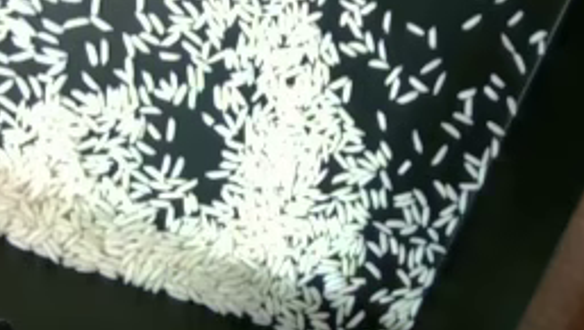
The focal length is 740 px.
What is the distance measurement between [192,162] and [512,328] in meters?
0.098

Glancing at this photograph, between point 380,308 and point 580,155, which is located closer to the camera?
point 580,155

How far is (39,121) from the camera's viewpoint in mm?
208

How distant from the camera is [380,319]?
0.745 ft

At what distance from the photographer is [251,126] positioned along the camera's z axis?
8.33 inches

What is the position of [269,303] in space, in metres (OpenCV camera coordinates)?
(-0.006, 0.040, 0.223)

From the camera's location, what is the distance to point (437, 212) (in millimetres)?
221

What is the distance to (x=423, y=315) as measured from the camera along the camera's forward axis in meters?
0.226

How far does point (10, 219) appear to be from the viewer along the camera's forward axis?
0.691 feet

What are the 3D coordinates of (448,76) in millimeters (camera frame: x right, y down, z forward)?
(46, -26, 213)

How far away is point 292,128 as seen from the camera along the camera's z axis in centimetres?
21.2

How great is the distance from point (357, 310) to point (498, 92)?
7.8 cm

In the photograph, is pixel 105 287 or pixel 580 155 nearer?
pixel 580 155

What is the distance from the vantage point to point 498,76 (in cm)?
21.4

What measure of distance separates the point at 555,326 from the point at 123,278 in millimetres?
134

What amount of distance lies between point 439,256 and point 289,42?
3.10 inches

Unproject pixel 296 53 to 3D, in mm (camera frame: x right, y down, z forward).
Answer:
(2, -31, 208)

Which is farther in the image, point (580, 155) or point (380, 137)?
point (380, 137)

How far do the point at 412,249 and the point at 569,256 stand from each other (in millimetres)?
53

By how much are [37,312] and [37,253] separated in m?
0.021

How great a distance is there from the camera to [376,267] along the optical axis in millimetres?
223
